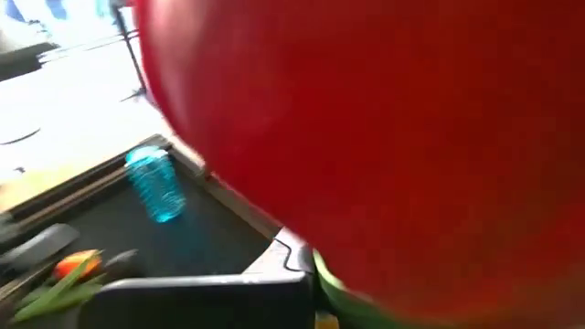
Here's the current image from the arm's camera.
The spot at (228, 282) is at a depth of 4 cm.
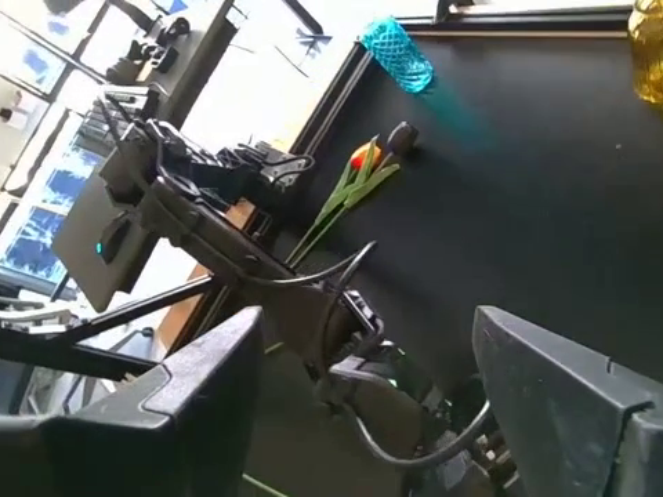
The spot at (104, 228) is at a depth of 115 cm.
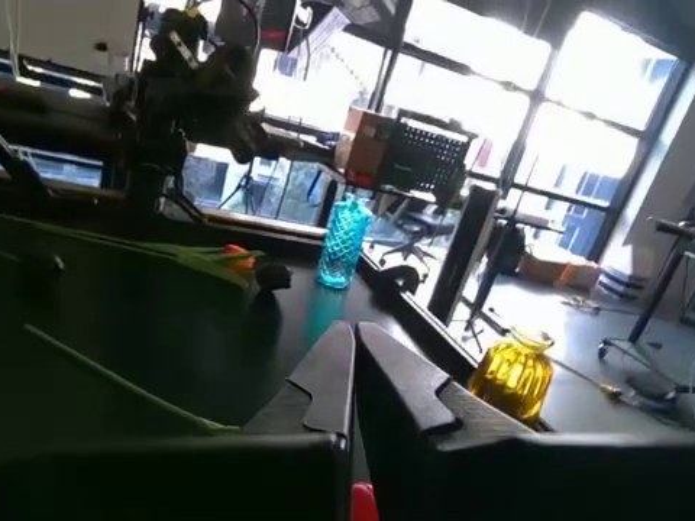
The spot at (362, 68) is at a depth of 381 cm.
